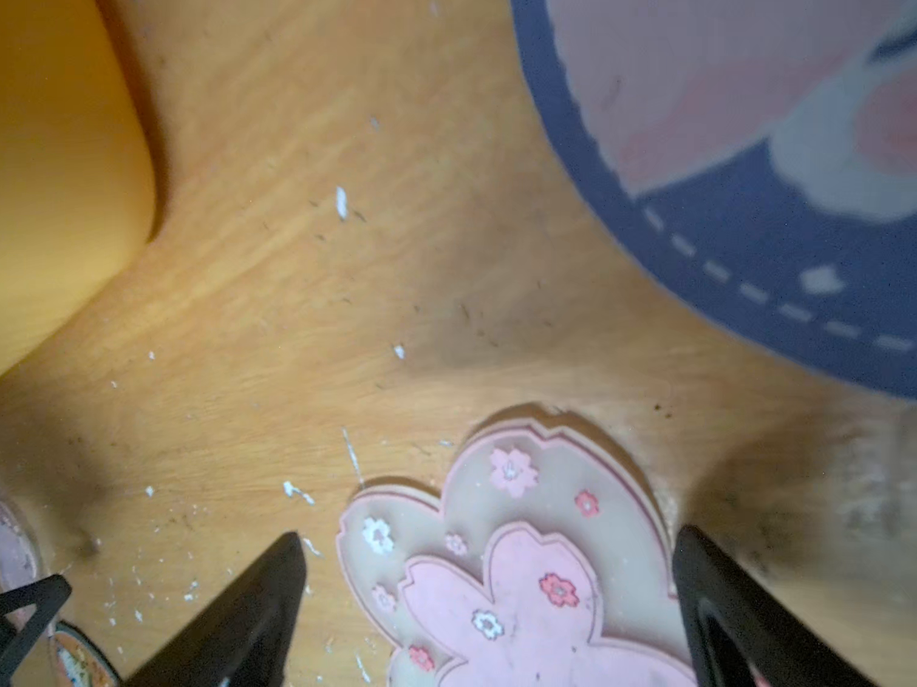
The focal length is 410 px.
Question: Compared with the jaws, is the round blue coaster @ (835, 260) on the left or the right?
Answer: right

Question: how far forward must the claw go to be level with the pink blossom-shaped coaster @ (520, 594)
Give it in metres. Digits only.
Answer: 0.015

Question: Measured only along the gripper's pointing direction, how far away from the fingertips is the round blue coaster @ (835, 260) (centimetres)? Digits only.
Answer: 1.0

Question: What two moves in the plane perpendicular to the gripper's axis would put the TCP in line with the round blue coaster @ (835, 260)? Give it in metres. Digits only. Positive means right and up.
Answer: [0.066, 0.064]

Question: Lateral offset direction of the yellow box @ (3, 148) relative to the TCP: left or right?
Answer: left

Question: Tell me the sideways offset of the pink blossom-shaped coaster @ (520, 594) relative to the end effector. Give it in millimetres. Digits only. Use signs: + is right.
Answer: 13

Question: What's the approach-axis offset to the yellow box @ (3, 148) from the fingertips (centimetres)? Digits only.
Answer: 6.2

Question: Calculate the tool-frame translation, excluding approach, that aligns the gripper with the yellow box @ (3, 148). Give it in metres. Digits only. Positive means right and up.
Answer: [-0.137, 0.077]

